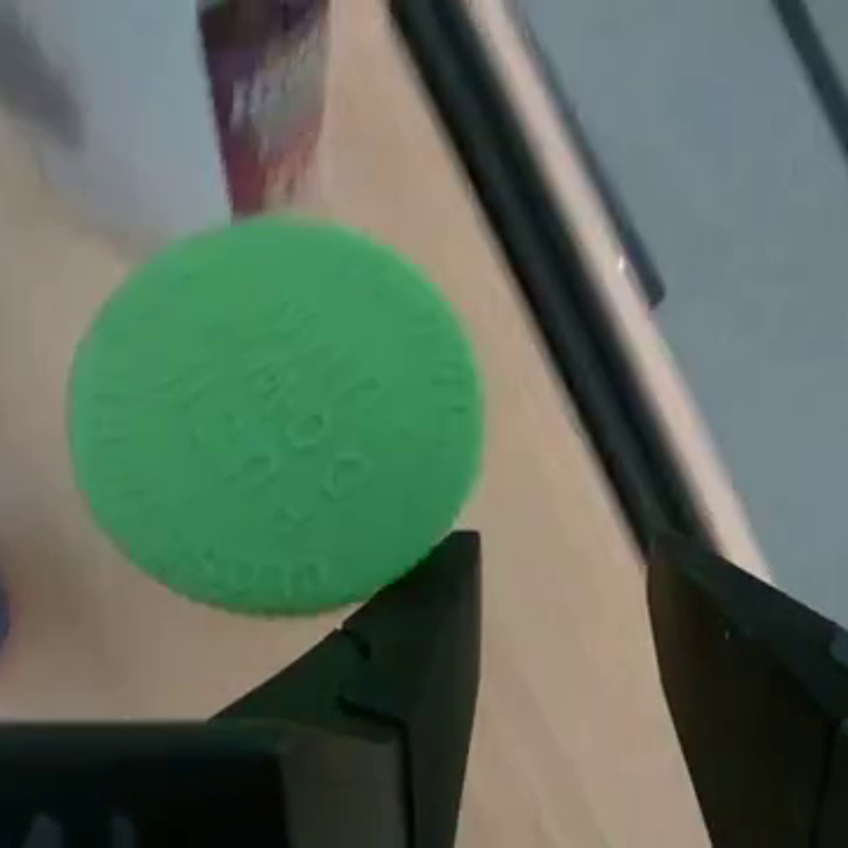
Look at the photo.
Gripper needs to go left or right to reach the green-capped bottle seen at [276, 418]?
left
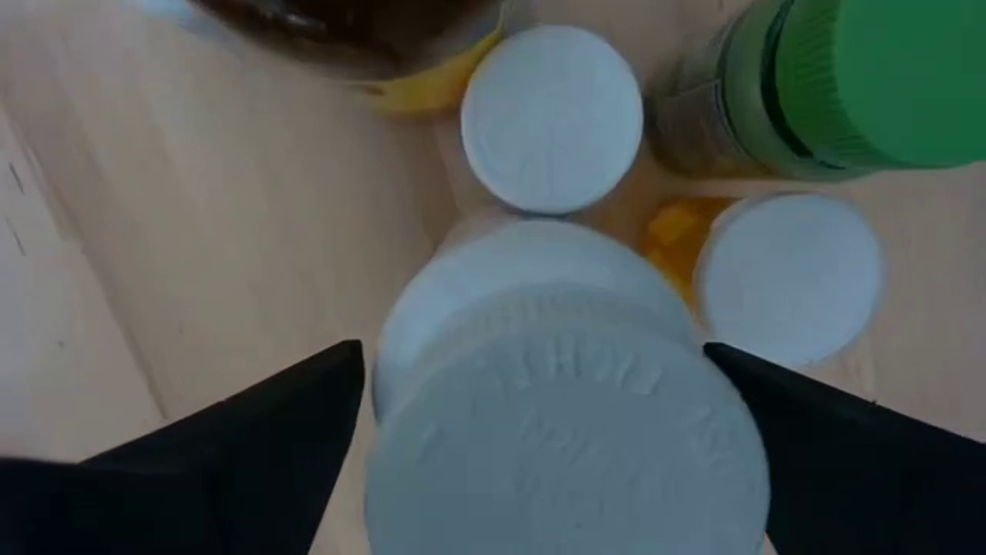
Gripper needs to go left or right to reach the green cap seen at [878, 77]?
right
